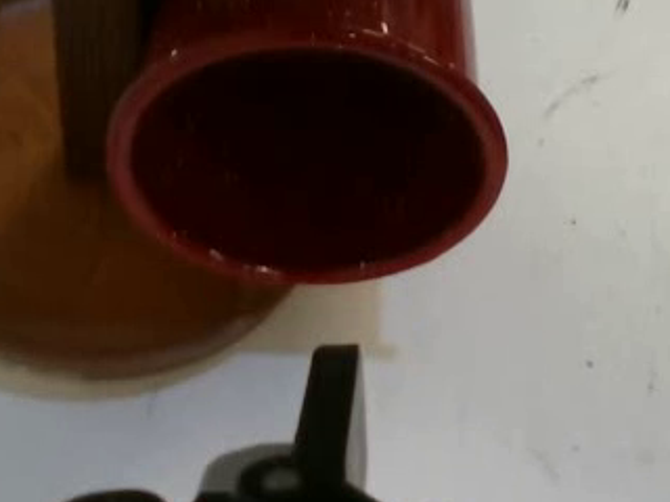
Operator: Does the spot at pixel x=42, y=113 or the spot at pixel x=457, y=237 sit farther from the camera?
Robot: The spot at pixel x=42, y=113
Operator: Compared with the spot at pixel x=114, y=145, is the spot at pixel x=434, y=268 closer to the camera? Return a boolean.
Robot: False
Operator: i need the depth for the red mug at pixel x=317, y=111
Robot: About 15.2 inches
